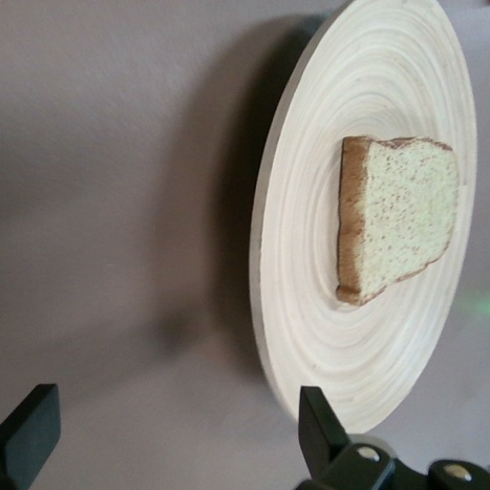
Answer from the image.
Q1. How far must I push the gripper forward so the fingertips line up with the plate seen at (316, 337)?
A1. 111 mm.

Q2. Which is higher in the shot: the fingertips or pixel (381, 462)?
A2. The fingertips.

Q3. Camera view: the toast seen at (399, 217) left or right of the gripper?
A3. Right.

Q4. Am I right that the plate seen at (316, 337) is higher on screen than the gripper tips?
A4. Yep.

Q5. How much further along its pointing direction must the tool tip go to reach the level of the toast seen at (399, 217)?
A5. 140 mm.

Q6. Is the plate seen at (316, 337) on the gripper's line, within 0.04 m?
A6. Nope.

